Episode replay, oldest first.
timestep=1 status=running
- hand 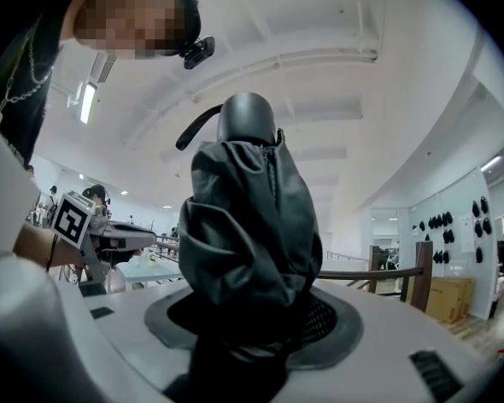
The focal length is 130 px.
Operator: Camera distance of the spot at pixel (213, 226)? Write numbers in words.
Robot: seven centimetres
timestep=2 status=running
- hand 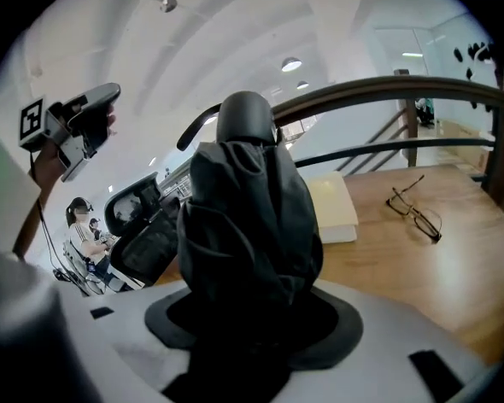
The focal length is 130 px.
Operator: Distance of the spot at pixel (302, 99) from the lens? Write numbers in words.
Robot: thirty-four centimetres
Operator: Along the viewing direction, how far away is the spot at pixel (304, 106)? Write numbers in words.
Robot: thirty-six centimetres
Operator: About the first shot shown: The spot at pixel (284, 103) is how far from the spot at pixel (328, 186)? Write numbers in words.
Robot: three hundred sixty-six centimetres
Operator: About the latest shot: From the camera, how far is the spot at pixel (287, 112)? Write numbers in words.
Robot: forty centimetres
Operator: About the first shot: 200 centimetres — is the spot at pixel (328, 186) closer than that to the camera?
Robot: no
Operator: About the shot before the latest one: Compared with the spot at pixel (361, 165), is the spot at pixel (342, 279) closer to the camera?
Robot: yes
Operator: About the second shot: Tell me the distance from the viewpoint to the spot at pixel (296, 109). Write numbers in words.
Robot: thirty-eight centimetres
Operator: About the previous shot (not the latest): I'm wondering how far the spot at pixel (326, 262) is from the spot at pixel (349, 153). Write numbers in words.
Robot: two hundred sixty-five centimetres
